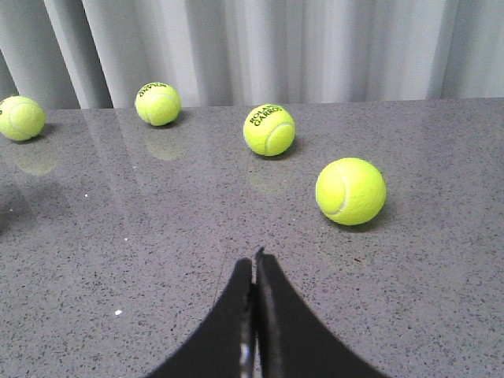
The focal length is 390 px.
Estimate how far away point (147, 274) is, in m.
0.36
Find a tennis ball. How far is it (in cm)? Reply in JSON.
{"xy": [350, 189], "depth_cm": 35.8}
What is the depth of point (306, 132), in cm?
56.5
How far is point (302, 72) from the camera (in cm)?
65.1
